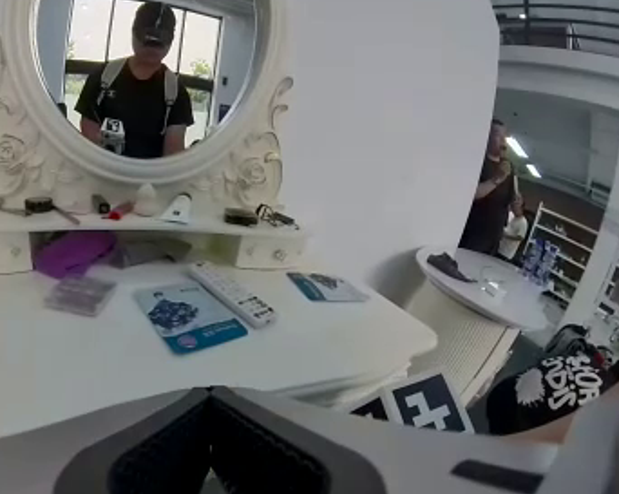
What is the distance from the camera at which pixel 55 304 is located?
0.800ft

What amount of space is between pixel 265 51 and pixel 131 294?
54.5 cm

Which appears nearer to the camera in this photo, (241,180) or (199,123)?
(199,123)

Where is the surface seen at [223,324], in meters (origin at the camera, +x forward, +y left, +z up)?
(0.344, 0.110, -0.105)

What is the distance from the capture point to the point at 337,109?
2.260 feet

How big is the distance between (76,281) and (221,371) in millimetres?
260

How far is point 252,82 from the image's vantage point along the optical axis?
1.714 ft

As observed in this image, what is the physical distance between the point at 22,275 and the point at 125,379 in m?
0.27

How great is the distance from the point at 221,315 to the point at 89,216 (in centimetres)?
27.0

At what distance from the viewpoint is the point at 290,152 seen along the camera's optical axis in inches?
25.32

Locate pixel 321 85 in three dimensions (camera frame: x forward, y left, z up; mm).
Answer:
(631, -47, 384)

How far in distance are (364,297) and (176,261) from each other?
38.7 centimetres

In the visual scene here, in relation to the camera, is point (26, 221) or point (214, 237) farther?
point (214, 237)

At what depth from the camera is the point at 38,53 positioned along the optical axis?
248mm

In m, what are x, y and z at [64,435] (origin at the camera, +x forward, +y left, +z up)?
(0.045, 0.063, -0.054)

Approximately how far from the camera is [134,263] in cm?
40.5

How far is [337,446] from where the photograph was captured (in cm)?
6.7

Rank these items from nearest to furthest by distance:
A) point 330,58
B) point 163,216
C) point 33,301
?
1. point 33,301
2. point 163,216
3. point 330,58

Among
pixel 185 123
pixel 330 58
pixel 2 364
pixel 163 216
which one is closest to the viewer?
pixel 2 364

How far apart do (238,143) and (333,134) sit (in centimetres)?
27.8

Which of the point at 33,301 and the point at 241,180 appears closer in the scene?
the point at 33,301

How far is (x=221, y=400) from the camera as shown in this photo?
8.6cm

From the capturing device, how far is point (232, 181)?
571 mm
